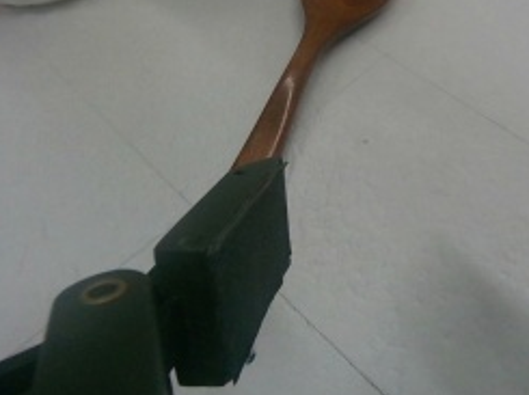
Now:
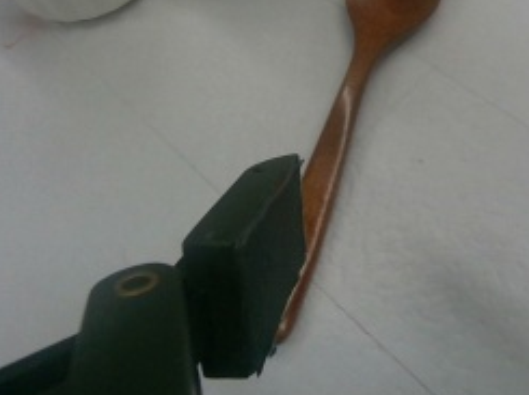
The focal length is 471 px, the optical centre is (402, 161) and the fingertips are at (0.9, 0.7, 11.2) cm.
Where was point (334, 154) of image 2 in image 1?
[274, 130]
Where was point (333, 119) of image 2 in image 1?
[275, 97]
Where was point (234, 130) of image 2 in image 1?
[177, 110]
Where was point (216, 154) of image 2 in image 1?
[157, 134]
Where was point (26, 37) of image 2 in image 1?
out of view
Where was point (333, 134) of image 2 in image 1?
[274, 111]
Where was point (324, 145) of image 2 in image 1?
[264, 121]
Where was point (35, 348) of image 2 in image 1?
out of view
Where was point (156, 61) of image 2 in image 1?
[106, 45]
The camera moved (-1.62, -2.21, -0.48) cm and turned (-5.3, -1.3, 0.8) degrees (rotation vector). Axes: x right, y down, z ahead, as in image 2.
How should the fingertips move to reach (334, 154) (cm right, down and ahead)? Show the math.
Match in image 1: (274, 130)
Lens distortion: small
Without the rotation = (274, 130) rotated by (5.3, 1.3, -0.8) degrees = (283, 88)
Shift in y = 88 - 154 = -66 px
Pixels from centre = 88 - 161 = -73 px
Depth = (focal length · move down - pixels from centre · move ahead) / shift = (471 · (-2.21) - (-73) · (-0.48)) / (-66) = (-1040.91 - 35.04) / (-66) = -1075.95 / (-66) = 16.3 cm
Right of the camera = (x - centre x) · depth / focal length = (334 - 402) · 16.3 / 471 = -2.4 cm
Down from the camera = (y - centre y) · depth / focal length = (154 - 161) · 16.3 / 471 = -0.2 cm
Offset = (right, down, depth) - fingertips = (-2.4, -0.2, 16.3) - (0.9, 0.7, 11.2) = (-3.3, -0.9, 5.1) cm
Would closing now pinch that exact spot? no
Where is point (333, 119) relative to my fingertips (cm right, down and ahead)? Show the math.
Match in image 1: (275, 97)
Lens distortion: small
Without the rotation = (275, 97) rotated by (5.3, 1.3, -0.8) degrees = (283, 54)
Shift in y = 54 - 119 = -65 px
Pixels from centre = 54 - 161 = -107 px
Depth = (focal length · move down - pixels from centre · move ahead) / shift = (471 · (-2.21) - (-107) · (-0.48)) / (-65) = (-1040.91 - 51.36) / (-65) = -1092.27 / (-65) = 16.8 cm
Right of the camera = (x - centre x) · depth / focal length = (333 - 402) · 16.8 / 471 = -2.5 cm
Down from the camera = (y - centre y) · depth / focal length = (119 - 161) · 16.8 / 471 = -1.5 cm
Offset = (right, down, depth) - fingertips = (-2.5, -1.5, 16.8) - (0.9, 0.7, 11.2) = (-3.4, -2.2, 5.6) cm
Would closing now pinch that exact spot? no
